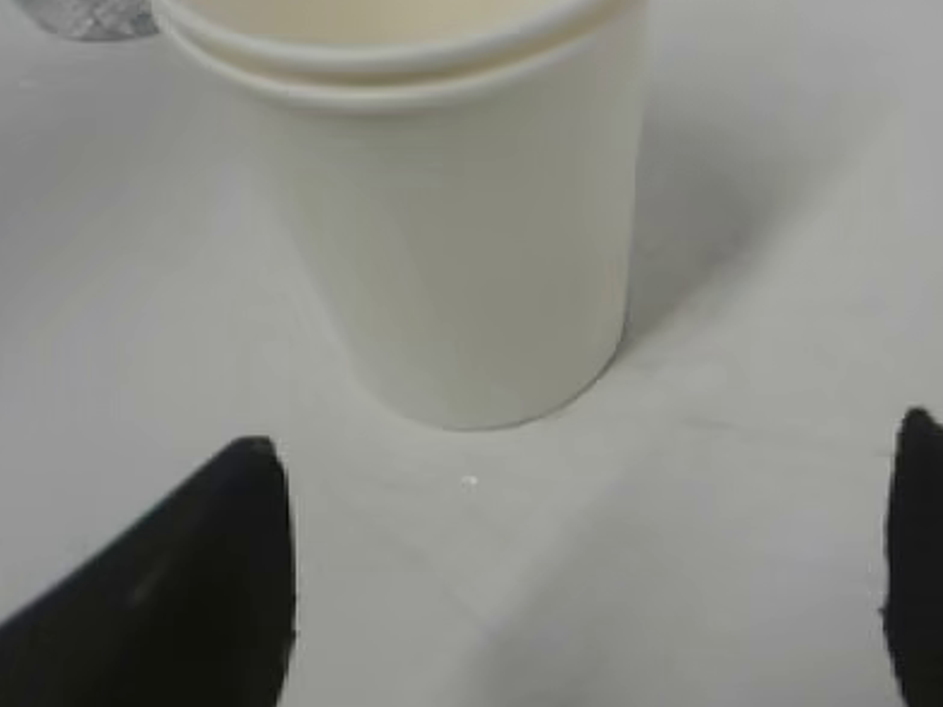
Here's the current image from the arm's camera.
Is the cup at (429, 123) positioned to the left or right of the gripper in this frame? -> left
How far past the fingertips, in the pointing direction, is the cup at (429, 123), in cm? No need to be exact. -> 4 cm
